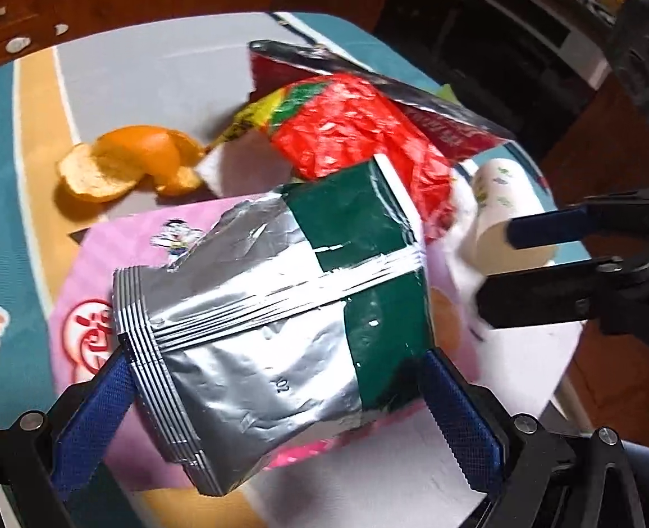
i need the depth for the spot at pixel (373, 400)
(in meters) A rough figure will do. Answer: Estimated at 0.12 m.
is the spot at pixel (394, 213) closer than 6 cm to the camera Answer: No
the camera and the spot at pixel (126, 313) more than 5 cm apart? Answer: Yes
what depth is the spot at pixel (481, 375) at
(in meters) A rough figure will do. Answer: I'd say 0.23 m.
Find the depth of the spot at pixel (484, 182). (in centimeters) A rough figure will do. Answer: 26 cm or so.
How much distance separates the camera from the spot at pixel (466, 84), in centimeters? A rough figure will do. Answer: About 74 cm from the camera.
